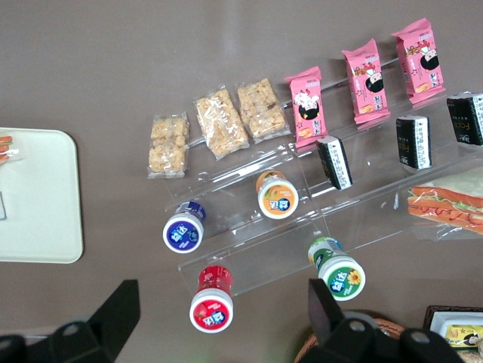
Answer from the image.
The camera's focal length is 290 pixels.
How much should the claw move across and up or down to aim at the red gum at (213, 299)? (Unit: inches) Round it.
1 in to the left and 5 in down
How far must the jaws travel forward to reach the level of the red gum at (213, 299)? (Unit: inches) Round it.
8 in
